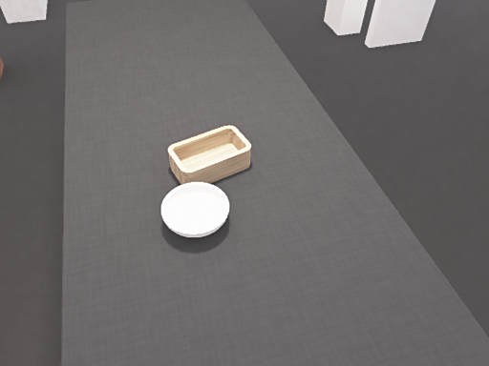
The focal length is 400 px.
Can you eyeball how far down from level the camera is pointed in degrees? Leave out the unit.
46
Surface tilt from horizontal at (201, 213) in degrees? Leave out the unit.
0
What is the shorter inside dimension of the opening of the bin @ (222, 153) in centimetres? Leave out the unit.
6.1
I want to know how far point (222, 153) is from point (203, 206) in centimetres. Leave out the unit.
12.5
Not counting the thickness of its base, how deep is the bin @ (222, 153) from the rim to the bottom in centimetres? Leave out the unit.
3.4
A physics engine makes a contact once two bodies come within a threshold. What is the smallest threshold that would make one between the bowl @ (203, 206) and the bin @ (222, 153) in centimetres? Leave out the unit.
1.3
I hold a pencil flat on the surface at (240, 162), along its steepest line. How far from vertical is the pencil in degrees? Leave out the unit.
0
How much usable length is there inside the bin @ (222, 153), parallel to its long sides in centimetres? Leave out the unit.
11.4
